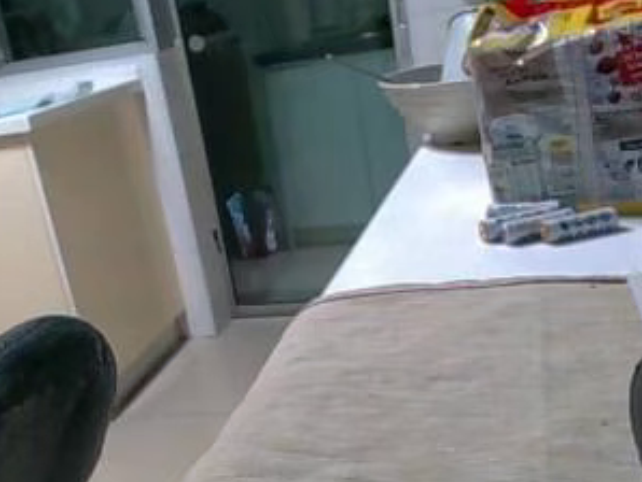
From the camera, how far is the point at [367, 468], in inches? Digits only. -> 11.9
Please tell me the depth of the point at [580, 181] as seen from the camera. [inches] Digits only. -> 21.5
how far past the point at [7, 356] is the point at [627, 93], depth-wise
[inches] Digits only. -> 17.2
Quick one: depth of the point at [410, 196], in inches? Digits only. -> 26.0
